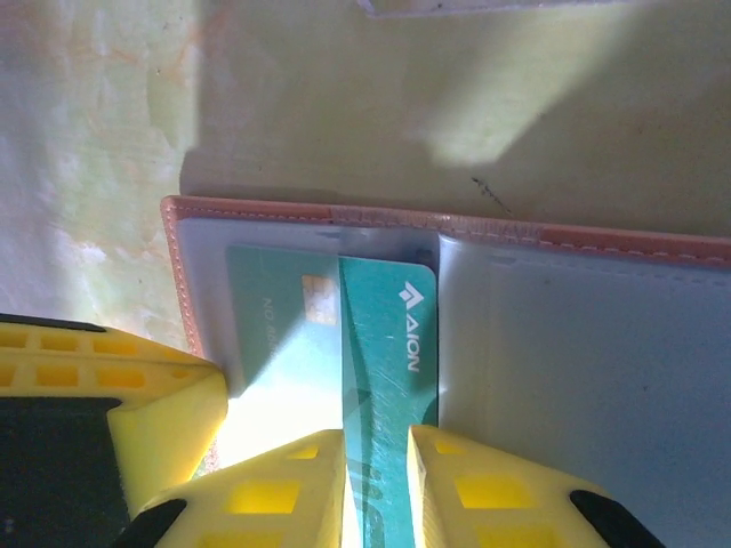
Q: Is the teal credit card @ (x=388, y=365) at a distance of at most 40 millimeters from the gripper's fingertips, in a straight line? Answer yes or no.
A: Yes.
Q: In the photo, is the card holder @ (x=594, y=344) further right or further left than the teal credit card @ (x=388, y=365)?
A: Right.
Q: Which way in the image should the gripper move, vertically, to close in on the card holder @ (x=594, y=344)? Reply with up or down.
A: Up.
